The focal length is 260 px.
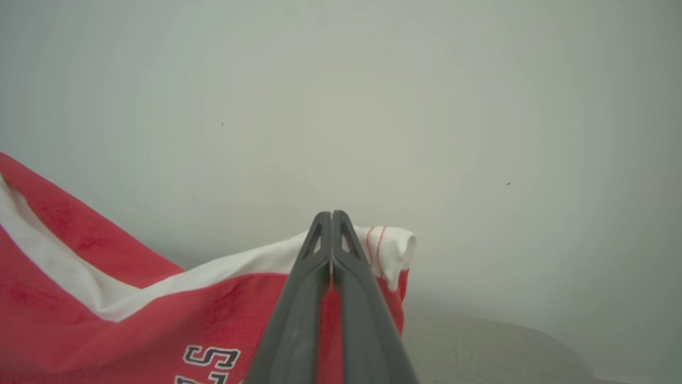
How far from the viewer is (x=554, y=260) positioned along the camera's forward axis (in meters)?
0.502

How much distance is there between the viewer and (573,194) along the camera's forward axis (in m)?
0.448

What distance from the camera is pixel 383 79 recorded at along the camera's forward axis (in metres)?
0.434

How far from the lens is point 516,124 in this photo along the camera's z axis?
0.423 m

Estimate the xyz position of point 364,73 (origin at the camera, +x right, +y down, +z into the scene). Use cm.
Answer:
(4.0, -23.6, 43.5)

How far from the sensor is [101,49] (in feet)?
1.655

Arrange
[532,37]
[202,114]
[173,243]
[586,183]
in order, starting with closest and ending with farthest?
1. [532,37]
2. [586,183]
3. [202,114]
4. [173,243]

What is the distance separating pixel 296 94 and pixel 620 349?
903 millimetres

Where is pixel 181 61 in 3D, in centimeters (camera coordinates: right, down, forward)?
(-30.8, -29.1, 48.5)

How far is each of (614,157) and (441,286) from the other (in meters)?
0.385

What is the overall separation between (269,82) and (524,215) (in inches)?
21.08

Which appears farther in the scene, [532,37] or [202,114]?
[202,114]

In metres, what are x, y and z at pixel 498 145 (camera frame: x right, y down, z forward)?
(0.272, -0.116, 0.441)

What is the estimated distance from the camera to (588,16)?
0.342 metres

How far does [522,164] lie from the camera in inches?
17.52

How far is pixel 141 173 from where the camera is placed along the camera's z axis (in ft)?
1.995

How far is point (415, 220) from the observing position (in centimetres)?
52.5

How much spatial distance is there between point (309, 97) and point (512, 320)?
0.648m

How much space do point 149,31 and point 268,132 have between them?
295 mm

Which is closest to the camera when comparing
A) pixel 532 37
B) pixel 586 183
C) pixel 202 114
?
pixel 532 37

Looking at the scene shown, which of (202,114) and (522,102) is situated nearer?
(522,102)

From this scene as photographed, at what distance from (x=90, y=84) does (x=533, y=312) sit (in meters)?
1.101

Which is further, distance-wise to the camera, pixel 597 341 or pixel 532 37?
pixel 597 341
